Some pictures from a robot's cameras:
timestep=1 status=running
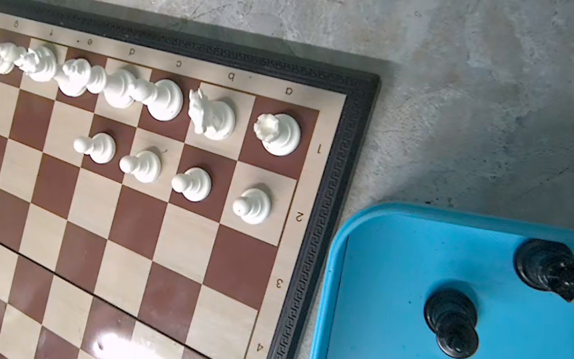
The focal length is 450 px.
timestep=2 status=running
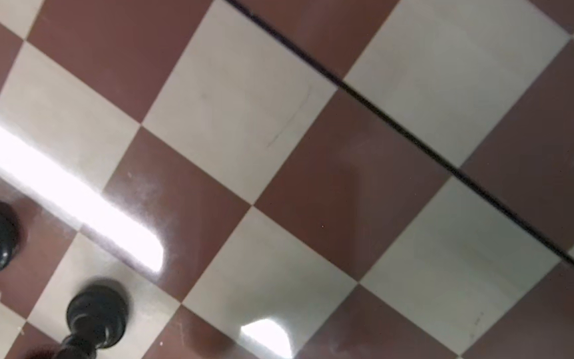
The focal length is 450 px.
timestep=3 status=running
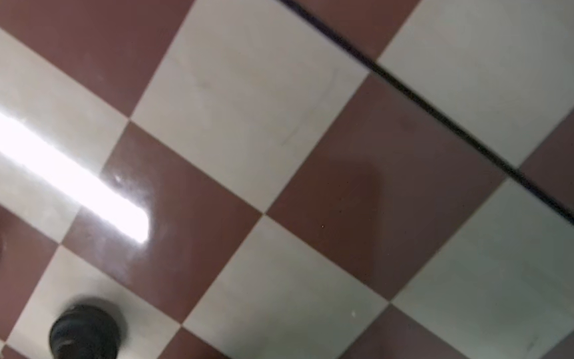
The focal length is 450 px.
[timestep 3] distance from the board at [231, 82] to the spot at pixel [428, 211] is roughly 43 millimeters
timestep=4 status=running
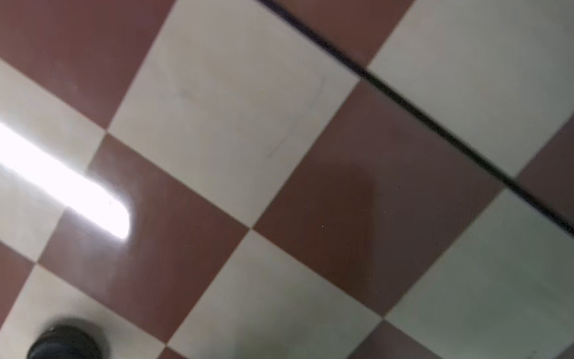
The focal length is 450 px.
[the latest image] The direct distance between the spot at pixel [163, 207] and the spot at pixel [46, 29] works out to 35 millimeters.
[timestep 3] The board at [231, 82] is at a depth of 81 millimeters.
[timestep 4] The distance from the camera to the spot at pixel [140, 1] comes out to 69 millimeters.
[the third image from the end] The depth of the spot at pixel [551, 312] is 118 millimeters.
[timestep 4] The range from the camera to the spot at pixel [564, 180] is 86 millimeters.
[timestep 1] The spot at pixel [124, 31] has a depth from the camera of 242 millimeters.
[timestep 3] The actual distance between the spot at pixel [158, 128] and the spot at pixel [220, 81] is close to 14 millimeters.
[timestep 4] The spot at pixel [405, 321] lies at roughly 93 millimeters from the camera.
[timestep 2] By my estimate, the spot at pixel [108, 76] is 95 millimeters from the camera.
